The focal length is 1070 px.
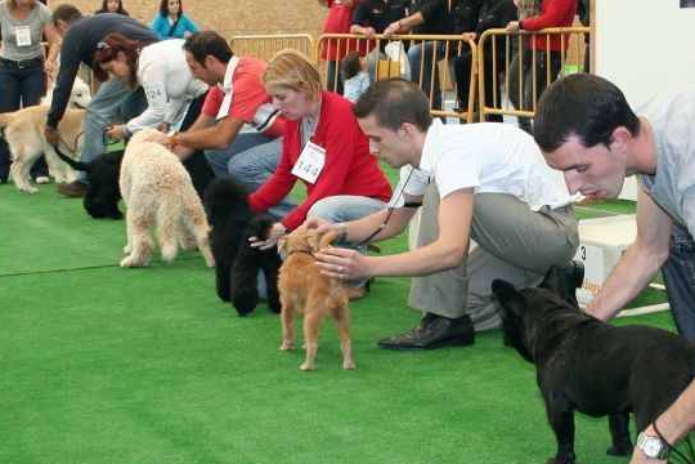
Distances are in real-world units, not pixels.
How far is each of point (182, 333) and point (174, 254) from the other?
1538 mm

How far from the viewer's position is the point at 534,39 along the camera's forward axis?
8.64 meters

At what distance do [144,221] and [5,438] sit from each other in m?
2.80

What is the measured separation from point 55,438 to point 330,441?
2.87ft

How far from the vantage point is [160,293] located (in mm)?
5561

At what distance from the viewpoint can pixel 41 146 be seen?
936cm

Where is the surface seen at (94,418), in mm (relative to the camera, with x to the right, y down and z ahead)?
(-846, 623, 3631)

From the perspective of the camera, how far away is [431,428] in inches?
134

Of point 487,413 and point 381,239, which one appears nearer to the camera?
point 487,413

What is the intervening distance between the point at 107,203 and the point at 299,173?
3271 millimetres

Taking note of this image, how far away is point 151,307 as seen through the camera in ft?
17.2

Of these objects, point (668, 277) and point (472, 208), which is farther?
point (472, 208)

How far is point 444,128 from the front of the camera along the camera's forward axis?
394 centimetres

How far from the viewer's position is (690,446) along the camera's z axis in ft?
9.53

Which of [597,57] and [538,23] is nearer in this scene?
[597,57]

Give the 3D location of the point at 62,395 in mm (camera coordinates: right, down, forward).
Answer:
(-1023, 585, 3897)

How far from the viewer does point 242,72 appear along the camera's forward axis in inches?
234

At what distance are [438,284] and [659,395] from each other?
1.88m

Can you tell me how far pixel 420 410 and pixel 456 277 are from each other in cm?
85

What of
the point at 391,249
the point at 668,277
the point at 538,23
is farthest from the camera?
the point at 538,23

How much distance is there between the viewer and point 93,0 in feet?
57.5

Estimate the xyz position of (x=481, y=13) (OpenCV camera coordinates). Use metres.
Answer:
(1.35, -2.20, 10.72)

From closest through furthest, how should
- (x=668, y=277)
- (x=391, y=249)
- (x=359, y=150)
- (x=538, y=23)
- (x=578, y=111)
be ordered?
(x=578, y=111) < (x=668, y=277) < (x=359, y=150) < (x=391, y=249) < (x=538, y=23)
